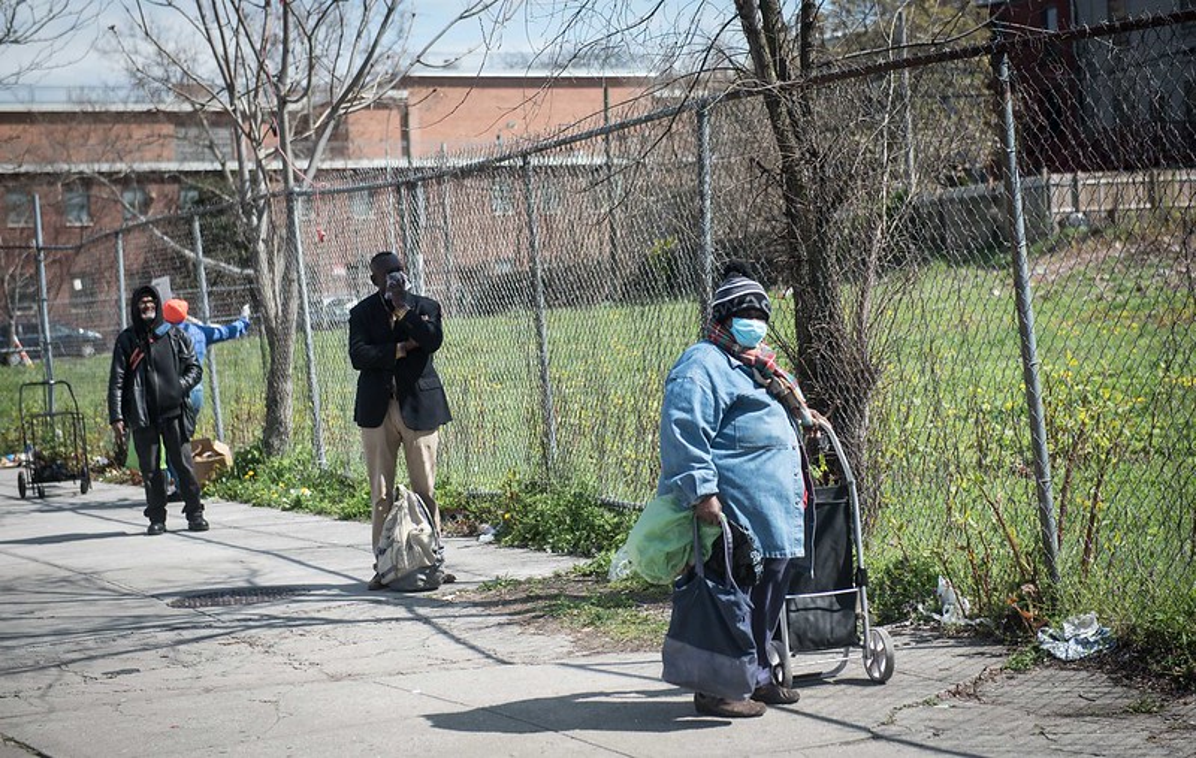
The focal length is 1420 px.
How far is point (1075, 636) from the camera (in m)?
6.023
